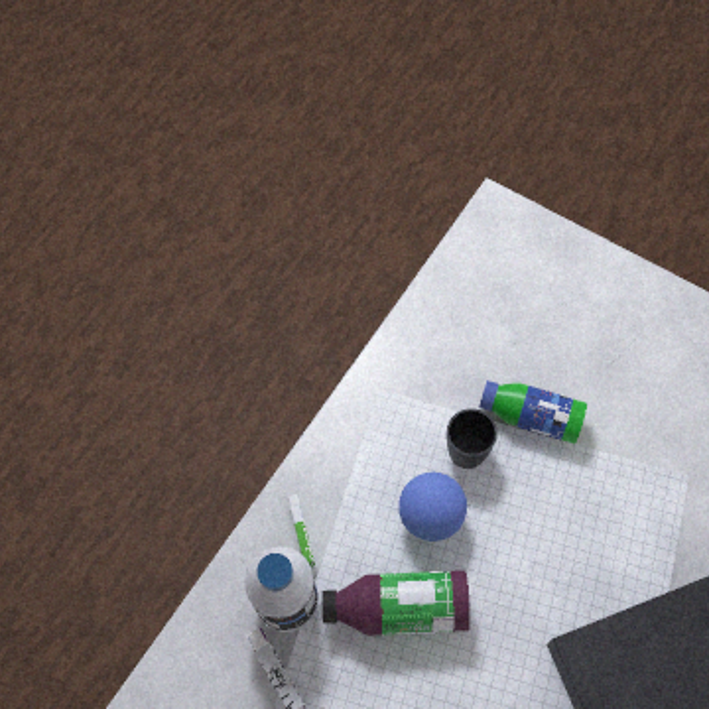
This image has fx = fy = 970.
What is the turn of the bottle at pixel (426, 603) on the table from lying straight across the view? 2 degrees
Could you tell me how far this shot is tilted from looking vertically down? 25 degrees
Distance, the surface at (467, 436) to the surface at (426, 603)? 0.19 m
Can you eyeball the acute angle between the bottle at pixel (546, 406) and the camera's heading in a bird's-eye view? 68 degrees
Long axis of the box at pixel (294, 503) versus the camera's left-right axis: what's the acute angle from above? 75 degrees
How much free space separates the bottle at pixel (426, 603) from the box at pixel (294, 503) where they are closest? 0.03 m
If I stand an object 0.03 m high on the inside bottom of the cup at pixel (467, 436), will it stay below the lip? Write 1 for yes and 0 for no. 1
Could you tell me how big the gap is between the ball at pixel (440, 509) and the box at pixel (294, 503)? 0.09 m
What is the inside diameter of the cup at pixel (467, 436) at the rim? 0.05 m
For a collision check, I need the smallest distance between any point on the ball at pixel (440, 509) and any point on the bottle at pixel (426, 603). 0.03 m
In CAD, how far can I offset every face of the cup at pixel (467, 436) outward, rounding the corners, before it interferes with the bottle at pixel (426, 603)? 0.11 m
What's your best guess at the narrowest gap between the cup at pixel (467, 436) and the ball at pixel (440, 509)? 0.02 m
